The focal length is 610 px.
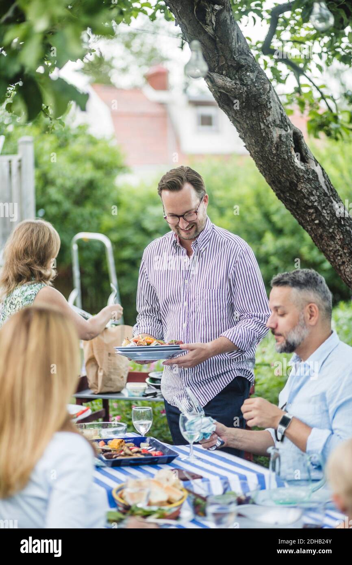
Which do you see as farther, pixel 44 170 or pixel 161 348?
pixel 44 170

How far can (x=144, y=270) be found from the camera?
3.76m

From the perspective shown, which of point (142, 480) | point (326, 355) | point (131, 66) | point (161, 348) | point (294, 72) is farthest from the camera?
point (131, 66)

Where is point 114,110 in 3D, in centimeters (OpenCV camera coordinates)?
(-256, -710, 2528)

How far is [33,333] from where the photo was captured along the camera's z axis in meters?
1.71

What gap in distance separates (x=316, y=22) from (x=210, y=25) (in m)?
0.52

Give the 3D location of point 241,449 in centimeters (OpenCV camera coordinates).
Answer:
(30, 77, 282)

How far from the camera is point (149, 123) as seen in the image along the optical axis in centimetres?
2636

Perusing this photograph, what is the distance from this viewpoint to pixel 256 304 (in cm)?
335

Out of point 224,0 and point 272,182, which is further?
point 272,182

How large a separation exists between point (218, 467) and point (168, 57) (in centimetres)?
2050

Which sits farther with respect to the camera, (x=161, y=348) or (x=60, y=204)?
(x=60, y=204)

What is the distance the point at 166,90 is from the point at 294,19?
22414 millimetres

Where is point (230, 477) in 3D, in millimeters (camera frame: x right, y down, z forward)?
(218, 779, 2443)

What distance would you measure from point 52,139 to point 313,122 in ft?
32.1

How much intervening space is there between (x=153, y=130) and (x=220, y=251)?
23801 mm

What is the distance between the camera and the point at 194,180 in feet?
11.3

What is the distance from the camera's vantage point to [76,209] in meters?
13.9

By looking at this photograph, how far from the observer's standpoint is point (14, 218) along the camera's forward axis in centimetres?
702

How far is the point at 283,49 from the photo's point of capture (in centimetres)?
459

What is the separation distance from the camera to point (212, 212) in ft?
44.4

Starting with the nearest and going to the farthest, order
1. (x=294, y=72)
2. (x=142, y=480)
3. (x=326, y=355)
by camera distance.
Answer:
(x=142, y=480)
(x=326, y=355)
(x=294, y=72)

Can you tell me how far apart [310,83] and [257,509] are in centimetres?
408
